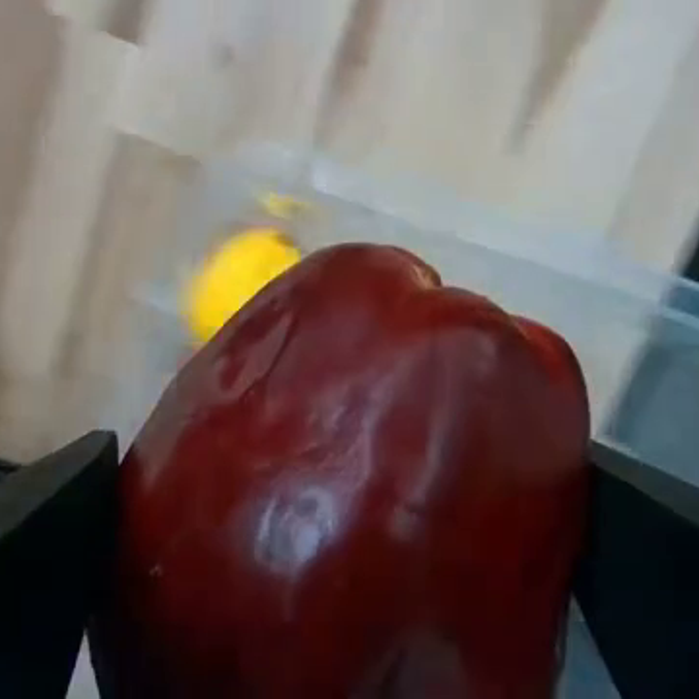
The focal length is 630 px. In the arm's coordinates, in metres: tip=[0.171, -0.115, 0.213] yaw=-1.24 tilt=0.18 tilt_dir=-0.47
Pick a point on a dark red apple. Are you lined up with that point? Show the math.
Dark red apple: at (358, 466)
Where the gripper would land: (331, 464)
Gap right in the picture: about -0.005 m (measured parallel to the ground, though from here the point appears right of the landing spot)
Gap up in the picture: about 0.014 m
Picture right, in the arm's axes = (cos(yaw), sin(yaw)) = (cos(-1.24), sin(-1.24)) = (0.325, -0.946)
Picture up, in the arm's axes = (-sin(yaw), cos(yaw)) = (0.946, 0.325)
Move = gap right * picture right + gap up * picture up = -0.005 * (0.325, -0.946) + 0.014 * (0.946, 0.325) = (0.012, 0.009) m
New position = tip + move = (0.171, -0.115) + (0.012, 0.009) = (0.183, -0.106) m
Length of the move = sqrt(0.012^2 + 0.009^2) = 0.015 m
Lined up (within 0.02 m)? 0.015 < 0.02, so yes
